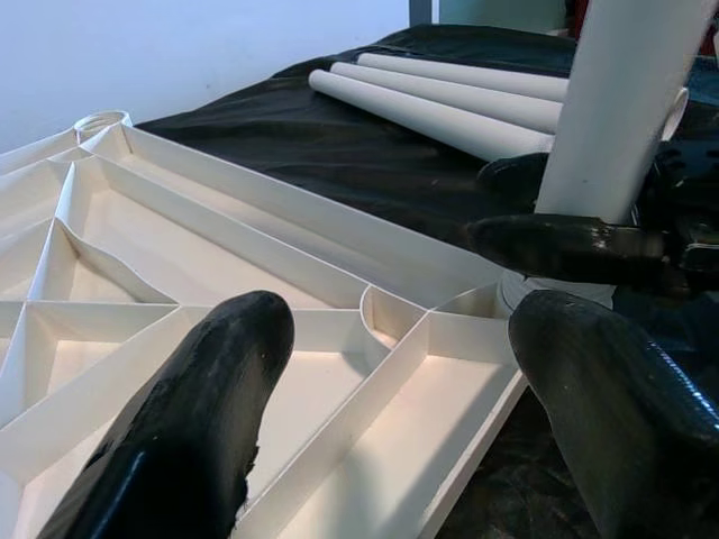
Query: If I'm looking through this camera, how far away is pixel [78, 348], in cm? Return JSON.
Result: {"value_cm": 25.8}
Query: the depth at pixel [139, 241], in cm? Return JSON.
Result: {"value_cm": 35.3}
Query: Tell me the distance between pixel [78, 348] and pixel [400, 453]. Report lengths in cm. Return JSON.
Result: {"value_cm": 19.2}
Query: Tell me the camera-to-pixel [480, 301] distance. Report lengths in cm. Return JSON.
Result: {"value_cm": 23.4}
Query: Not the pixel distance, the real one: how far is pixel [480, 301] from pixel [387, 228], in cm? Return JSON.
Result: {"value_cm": 7.4}
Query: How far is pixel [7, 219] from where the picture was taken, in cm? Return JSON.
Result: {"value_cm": 37.6}
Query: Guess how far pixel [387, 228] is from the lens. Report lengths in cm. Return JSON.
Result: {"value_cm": 27.6}
